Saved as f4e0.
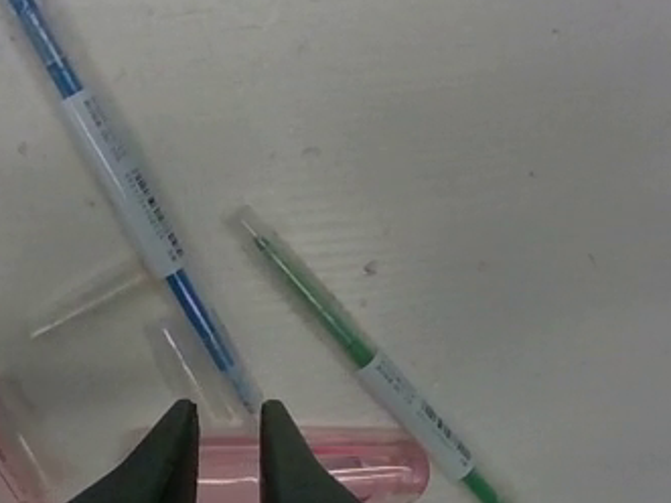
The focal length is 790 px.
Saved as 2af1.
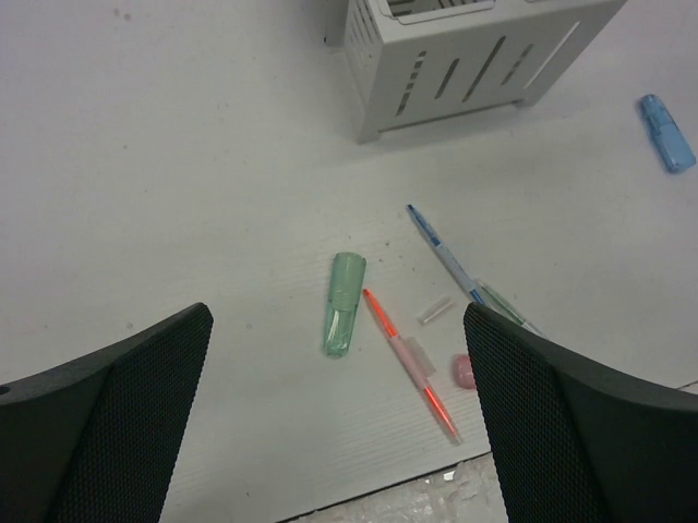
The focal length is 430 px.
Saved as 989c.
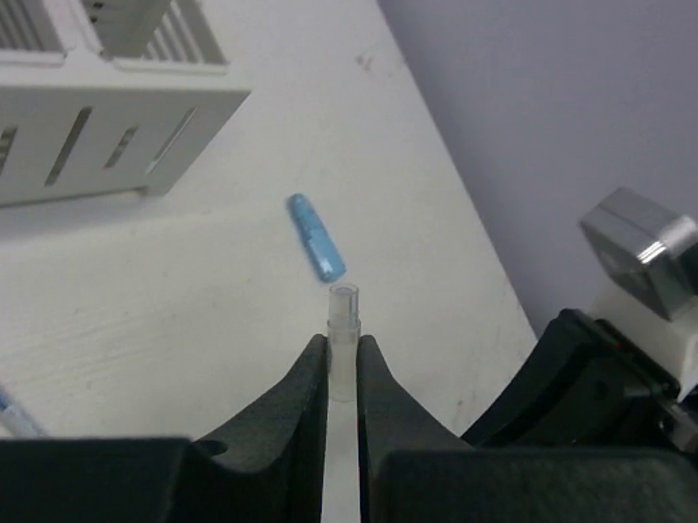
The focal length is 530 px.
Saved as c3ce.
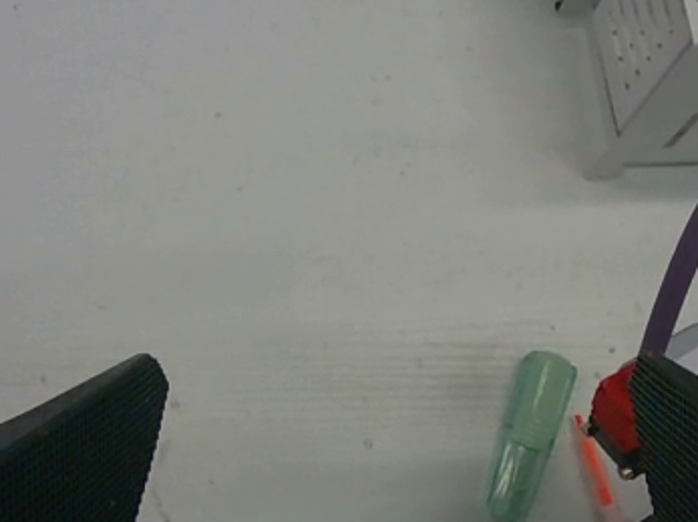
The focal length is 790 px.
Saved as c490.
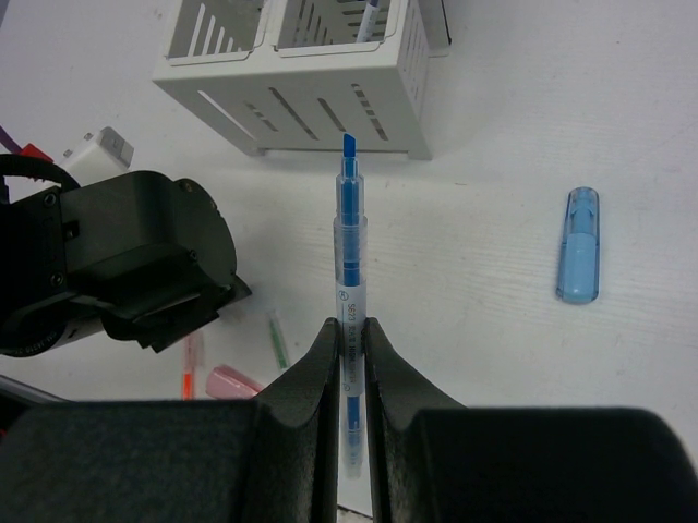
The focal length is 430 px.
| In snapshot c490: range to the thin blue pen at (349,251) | 12.5 cm |
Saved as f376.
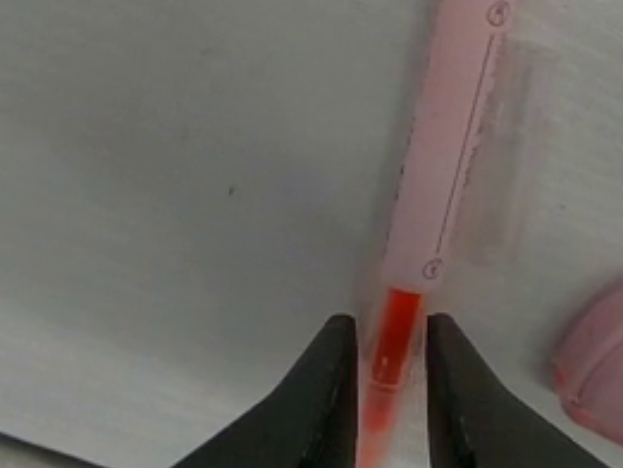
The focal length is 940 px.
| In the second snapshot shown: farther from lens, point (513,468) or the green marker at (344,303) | The green marker at (344,303) |
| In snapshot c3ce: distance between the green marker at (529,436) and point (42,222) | 26.0 cm |
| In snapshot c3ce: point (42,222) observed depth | 40.2 cm |
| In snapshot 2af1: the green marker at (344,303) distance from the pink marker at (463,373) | 11.3 cm |
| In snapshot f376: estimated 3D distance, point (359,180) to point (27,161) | 5.1 cm |
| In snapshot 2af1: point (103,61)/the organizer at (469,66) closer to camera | The organizer at (469,66) |
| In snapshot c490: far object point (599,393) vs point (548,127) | Point (548,127) |
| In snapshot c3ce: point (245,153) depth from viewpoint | 42.1 cm |
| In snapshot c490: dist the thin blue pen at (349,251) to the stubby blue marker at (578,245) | 24.2 cm |
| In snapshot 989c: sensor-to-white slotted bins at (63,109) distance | 25.9 cm |
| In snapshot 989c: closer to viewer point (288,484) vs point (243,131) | Point (288,484) |
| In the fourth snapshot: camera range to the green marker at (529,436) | 36.8 cm |
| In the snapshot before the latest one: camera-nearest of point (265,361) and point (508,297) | Point (508,297) |
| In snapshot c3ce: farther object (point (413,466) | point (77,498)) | Point (413,466) |
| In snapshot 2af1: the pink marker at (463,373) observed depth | 34.6 cm |
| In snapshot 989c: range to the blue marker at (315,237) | 47.6 cm |
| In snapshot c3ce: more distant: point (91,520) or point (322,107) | Point (322,107) |
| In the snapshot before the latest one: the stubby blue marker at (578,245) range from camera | 30.6 cm |
